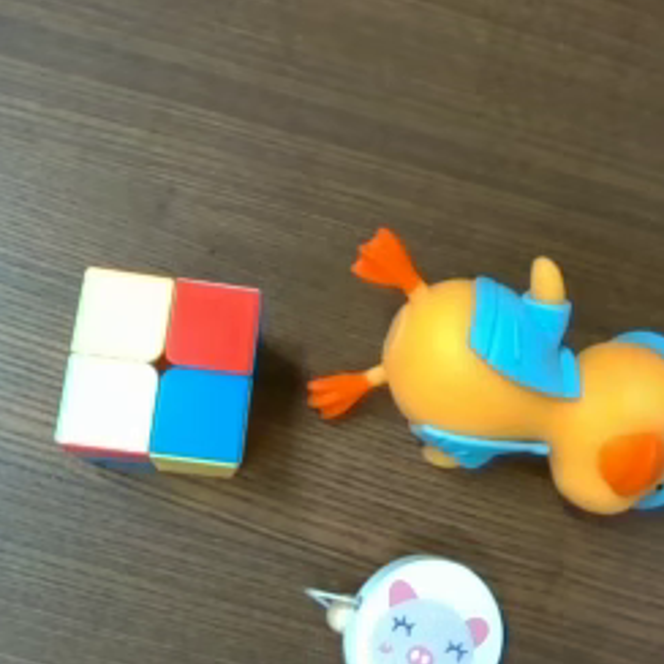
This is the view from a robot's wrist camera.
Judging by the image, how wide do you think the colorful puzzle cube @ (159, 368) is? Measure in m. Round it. 0.05 metres
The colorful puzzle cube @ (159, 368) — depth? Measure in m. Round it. 0.24 metres
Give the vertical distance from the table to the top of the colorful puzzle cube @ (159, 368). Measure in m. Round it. 0.05 metres
